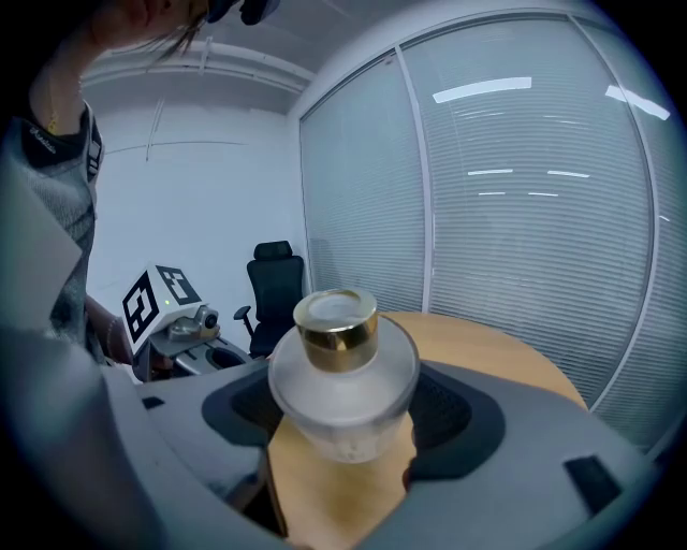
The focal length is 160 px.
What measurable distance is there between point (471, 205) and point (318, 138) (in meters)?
1.230

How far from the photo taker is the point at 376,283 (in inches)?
39.47

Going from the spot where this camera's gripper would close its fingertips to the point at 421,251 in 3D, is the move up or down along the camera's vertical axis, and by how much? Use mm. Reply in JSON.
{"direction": "up", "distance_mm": 190}

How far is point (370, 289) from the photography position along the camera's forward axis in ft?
3.423

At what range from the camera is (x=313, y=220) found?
51.34 inches

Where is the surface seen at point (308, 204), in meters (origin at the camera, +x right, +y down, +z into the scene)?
(-0.331, -0.648, 1.314)

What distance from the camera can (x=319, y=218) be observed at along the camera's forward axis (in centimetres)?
125.1

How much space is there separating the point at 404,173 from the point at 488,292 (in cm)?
69.3

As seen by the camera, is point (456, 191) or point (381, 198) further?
point (381, 198)

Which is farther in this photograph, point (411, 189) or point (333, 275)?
point (333, 275)

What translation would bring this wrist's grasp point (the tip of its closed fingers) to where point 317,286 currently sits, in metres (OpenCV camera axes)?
(-0.266, 0.010, 1.372)

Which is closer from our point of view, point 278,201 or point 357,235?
point 357,235

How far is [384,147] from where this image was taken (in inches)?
29.17

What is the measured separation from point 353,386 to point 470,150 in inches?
35.05

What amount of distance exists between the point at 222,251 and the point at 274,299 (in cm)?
61.3

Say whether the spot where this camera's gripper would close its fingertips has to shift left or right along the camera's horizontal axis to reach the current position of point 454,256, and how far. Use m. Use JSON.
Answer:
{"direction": "right", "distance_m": 0.495}

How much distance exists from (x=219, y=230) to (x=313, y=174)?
0.919 meters

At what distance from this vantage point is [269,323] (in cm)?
134.1

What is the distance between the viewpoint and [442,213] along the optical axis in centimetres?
64.7

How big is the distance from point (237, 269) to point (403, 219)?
4.510 feet

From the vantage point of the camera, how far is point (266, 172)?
1284mm

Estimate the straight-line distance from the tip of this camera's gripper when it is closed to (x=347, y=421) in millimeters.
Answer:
58

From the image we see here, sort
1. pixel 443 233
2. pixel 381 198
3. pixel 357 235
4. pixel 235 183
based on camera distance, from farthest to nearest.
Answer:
1. pixel 235 183
2. pixel 357 235
3. pixel 381 198
4. pixel 443 233

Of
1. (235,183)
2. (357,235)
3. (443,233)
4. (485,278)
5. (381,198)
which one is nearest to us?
(485,278)

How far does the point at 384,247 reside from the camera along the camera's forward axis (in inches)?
35.52

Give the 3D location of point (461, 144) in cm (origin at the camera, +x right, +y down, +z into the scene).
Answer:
(49.5, -58.6, 49.6)

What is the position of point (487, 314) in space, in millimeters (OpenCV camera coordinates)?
(629, 155, 584)
